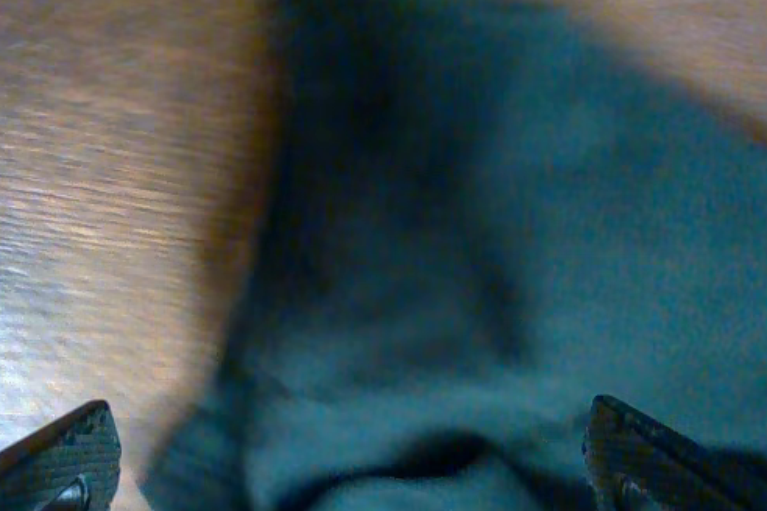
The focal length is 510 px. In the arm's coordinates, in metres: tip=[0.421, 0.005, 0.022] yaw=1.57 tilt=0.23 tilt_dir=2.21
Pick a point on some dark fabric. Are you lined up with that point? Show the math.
Dark fabric: at (543, 246)
Going straight down, the gripper lands at: (330, 353)
Offset right in the picture ≈ 0.052 m
Offset up in the picture ≈ 0.024 m
Picture right, in the arm's axes = (cos(yaw), sin(yaw)) = (cos(1.57), sin(1.57)) = (0.001, 1.000)
Picture up, in the arm's axes = (-sin(yaw), cos(yaw)) = (-1.000, 0.001)
Move = offset right × picture right + offset up × picture up = 0.052 × (0.001, 1.000) + 0.024 × (-1.000, 0.001) = (-0.024, 0.052) m
New position = tip + move = (0.421, 0.005) + (-0.024, 0.052) = (0.397, 0.057) m
Length of the move = √((-0.024)² + 0.052²) = 0.057 m
Lined up (within 0.02 m)? 0.057 ≥ 0.02, so no
